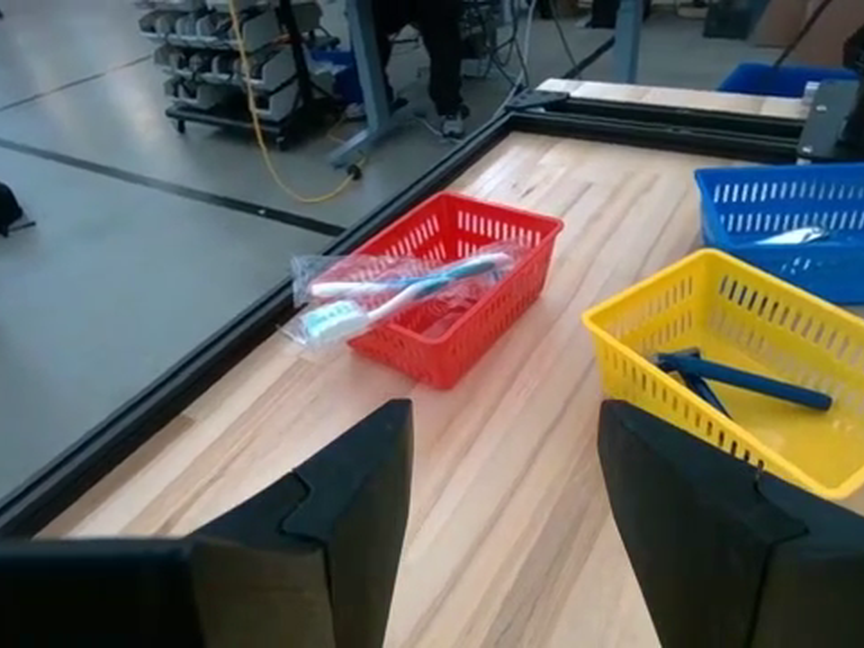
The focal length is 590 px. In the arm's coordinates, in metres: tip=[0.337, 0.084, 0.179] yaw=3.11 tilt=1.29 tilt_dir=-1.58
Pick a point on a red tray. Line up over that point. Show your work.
Red tray: at (461, 279)
Where the gripper would land: below the picture
Offset right in the picture ≈ -0.016 m
Offset up in the picture ≈ 0.259 m
Picture right, in the arm's axes = (cos(yaw), sin(yaw)) = (cos(3.11), sin(3.11)) = (-1.000, 0.032)
Picture up, in the arm's axes = (-sin(yaw), cos(yaw)) = (-0.032, -1.000)
Move = offset right * picture right + offset up * picture up = -0.016 * (-1.000, 0.032) + 0.259 * (-0.032, -1.000) = (0.008, -0.260) m
Goal = tip + move = (0.337, 0.084) + (0.008, -0.260) = (0.345, -0.176) m
Length of the move = sqrt(0.008^2 + (-0.260)^2) = 0.260 m
Lined up to begin with (within 0.02 m)? 0.260 >= 0.02, so no
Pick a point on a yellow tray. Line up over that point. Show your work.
Yellow tray: at (812, 449)
Where the gripper would land: below the picture
Offset right in the picture ≈ 0.169 m
Offset up in the picture ≈ 0.137 m
Picture right, in the arm's axes = (cos(yaw), sin(yaw)) = (cos(3.11), sin(3.11)) = (-1.000, 0.032)
Picture up, in the arm's axes = (-sin(yaw), cos(yaw)) = (-0.032, -1.000)
Move = offset right * picture right + offset up * picture up = 0.169 * (-1.000, 0.032) + 0.137 * (-0.032, -1.000) = (-0.173, -0.132) m
Goal = tip + move = (0.337, 0.084) + (-0.173, -0.132) = (0.164, -0.048) m
Length of the move = sqrt((-0.173)^2 + (-0.132)^2) = 0.218 m
Lined up to begin with (within 0.02 m)? 0.218 >= 0.02, so no
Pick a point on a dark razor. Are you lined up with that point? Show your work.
Dark razor: at (747, 382)
Where the gripper would land: below the picture
Offset right in the picture ≈ 0.143 m
Offset up in the picture ≈ 0.171 m
Picture right, in the arm's axes = (cos(yaw), sin(yaw)) = (cos(3.11), sin(3.11)) = (-1.000, 0.032)
Picture up, in the arm's axes = (-sin(yaw), cos(yaw)) = (-0.032, -1.000)
Move = offset right * picture right + offset up * picture up = 0.143 * (-1.000, 0.032) + 0.171 * (-0.032, -1.000) = (-0.148, -0.166) m
Goal = tip + move = (0.337, 0.084) + (-0.148, -0.166) = (0.189, -0.082) m
Length of the move = sqrt((-0.148)^2 + (-0.166)^2) = 0.222 m
Lined up (within 0.02 m)? 0.222 >= 0.02, so no
